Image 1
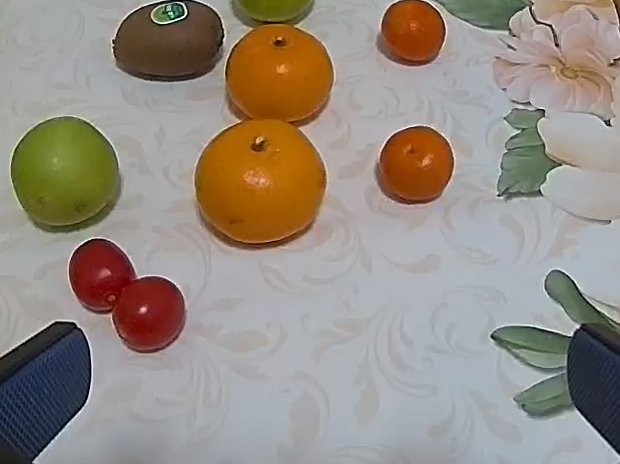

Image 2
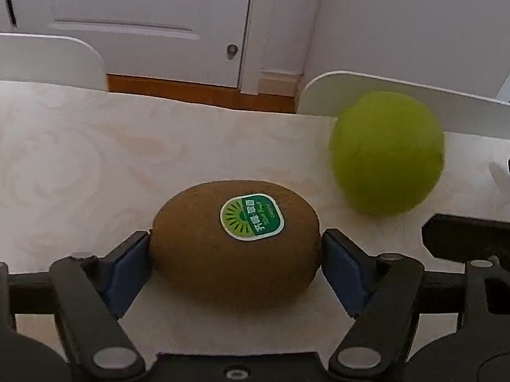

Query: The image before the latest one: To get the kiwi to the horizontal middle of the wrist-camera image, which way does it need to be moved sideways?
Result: Right
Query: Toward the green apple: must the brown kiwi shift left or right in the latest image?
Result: Right
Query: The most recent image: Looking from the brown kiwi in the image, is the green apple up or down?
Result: Up
